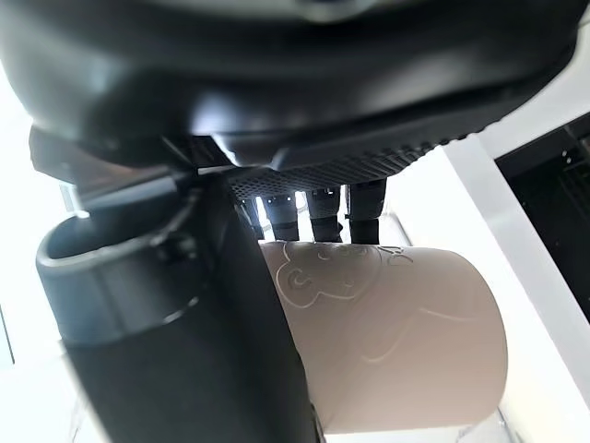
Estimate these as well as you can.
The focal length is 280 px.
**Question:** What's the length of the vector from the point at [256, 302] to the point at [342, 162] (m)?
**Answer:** 0.047

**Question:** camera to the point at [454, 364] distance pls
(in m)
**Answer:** 0.092

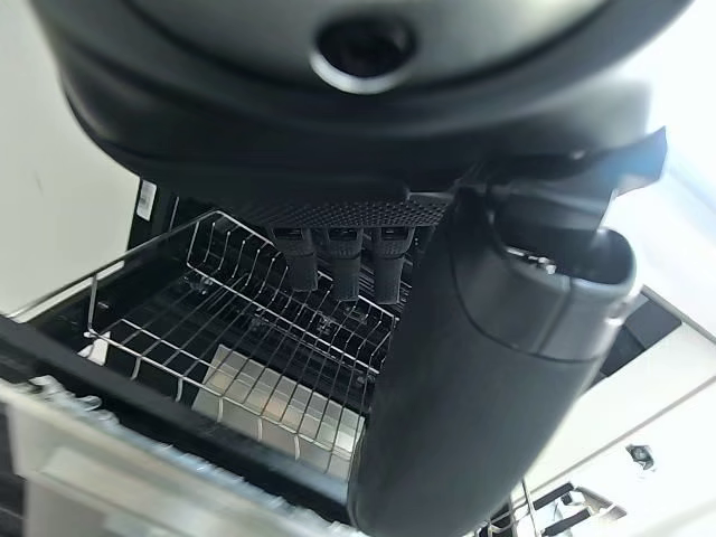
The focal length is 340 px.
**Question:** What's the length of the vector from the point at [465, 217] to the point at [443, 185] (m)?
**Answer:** 0.008

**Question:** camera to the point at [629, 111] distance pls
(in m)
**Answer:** 0.048

